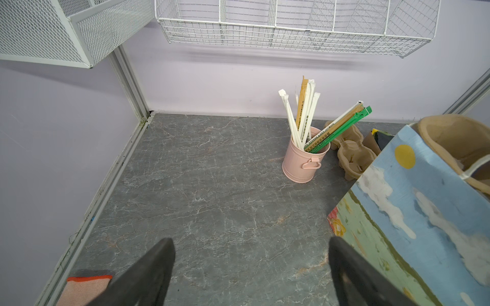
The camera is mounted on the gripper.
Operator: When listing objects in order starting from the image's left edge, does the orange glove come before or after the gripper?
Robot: before
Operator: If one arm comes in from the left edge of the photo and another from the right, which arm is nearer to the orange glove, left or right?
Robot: left
